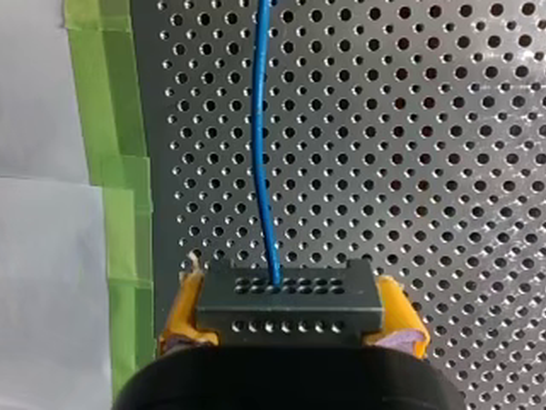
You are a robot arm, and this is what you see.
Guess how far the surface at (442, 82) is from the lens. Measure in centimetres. It's about 36.2 cm away.
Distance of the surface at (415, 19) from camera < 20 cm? no
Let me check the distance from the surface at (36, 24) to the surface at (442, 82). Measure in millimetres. The distance is about 302 mm.
